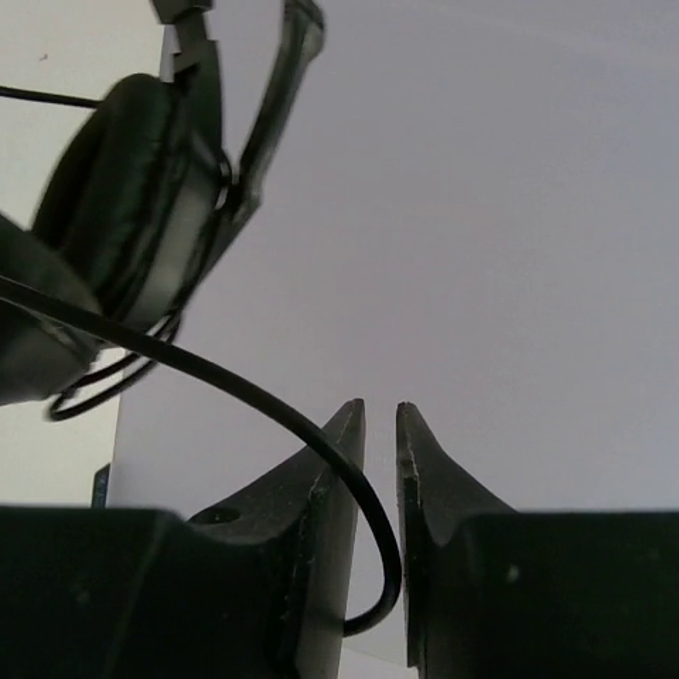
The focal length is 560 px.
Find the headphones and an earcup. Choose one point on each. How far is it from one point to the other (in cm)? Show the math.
Headphones: pixel (143, 205), depth ≈ 16.9 cm
Earcup: pixel (102, 212), depth ≈ 16.6 cm
Gap across the image ≈ 1.1 cm
Depth gap = 16.9 − 16.6 = 0.3 cm
Straight-line distance = √(gap across the image² + depth gap²) = √(1.1² + 0.3²) = 1.1 cm
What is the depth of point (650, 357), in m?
0.637
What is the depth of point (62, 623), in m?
0.030
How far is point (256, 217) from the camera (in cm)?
66.2
